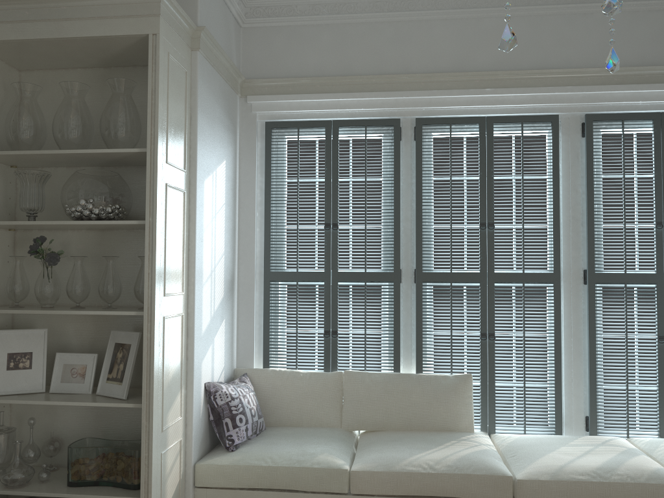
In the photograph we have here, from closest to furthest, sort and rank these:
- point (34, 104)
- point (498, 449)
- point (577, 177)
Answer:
point (34, 104)
point (498, 449)
point (577, 177)

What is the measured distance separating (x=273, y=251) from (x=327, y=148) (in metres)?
0.75

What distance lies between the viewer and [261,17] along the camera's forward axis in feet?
12.2

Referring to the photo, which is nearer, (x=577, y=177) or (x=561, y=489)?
(x=561, y=489)

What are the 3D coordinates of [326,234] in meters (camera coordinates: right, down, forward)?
(-0.03, -0.09, 3.62)

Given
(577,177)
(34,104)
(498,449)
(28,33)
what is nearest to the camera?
(28,33)

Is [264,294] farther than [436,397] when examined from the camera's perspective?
Yes

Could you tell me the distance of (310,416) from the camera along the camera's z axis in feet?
11.3

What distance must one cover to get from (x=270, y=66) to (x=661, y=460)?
10.5ft

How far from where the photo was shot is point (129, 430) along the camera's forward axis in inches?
114

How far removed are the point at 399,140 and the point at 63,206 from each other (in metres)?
1.97

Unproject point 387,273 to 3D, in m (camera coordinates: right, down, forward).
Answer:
(0.34, 0.15, 3.57)

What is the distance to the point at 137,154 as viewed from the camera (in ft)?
8.72

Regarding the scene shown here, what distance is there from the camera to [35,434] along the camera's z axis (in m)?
2.94

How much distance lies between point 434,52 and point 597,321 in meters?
1.92

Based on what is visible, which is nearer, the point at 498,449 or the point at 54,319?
the point at 54,319

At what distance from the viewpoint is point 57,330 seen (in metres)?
2.95

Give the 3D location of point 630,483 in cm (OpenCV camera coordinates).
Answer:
(137, 108, 264)

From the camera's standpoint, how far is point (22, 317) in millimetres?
2977

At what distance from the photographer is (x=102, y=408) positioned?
9.55 ft

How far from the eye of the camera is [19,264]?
2.82 meters

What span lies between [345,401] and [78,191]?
6.26 ft

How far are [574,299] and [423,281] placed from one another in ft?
3.01
